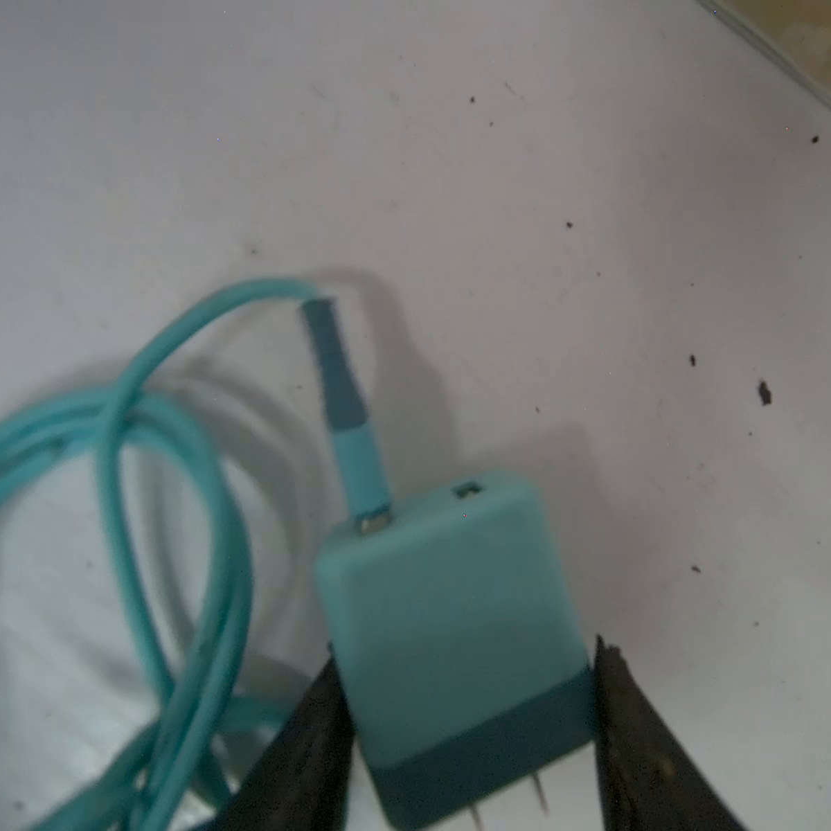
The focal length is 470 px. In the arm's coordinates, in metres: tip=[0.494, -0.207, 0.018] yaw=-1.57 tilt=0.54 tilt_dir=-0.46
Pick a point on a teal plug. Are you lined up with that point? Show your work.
Teal plug: pixel (440, 597)
Where the gripper would land: (466, 675)
Offset right in the picture ≈ -0.009 m
Offset up in the picture ≈ 0.022 m
Picture right, in the arm's axes = (cos(yaw), sin(yaw)) = (cos(-1.57), sin(-1.57)) = (0.001, -1.000)
Picture up, in the arm's axes = (-sin(yaw), cos(yaw)) = (1.000, 0.001)
Move = offset right * picture right + offset up * picture up = -0.009 * (0.001, -1.000) + 0.022 * (1.000, 0.001) = (0.022, 0.009) m
Target = tip + move = (0.494, -0.207) + (0.022, 0.009) = (0.516, -0.198) m
Distance to move = sqrt(0.022^2 + 0.009^2) = 0.024 m
Lined up (within 0.02 m)? 0.024 >= 0.02, so no
